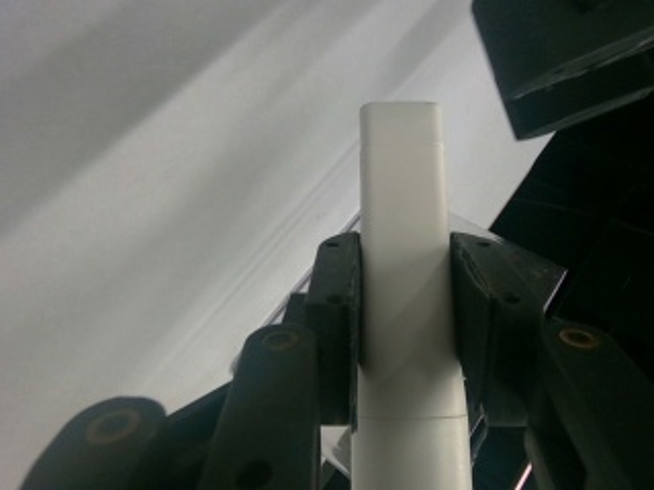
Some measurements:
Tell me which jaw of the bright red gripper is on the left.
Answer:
The gripper is black, not red
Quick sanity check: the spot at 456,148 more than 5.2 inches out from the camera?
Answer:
yes
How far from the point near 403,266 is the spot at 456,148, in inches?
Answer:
9.2
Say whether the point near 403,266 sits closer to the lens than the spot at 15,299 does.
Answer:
yes
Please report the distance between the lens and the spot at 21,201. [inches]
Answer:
4.2
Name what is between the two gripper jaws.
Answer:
A long, smooth white object
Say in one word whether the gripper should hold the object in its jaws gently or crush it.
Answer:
Gently
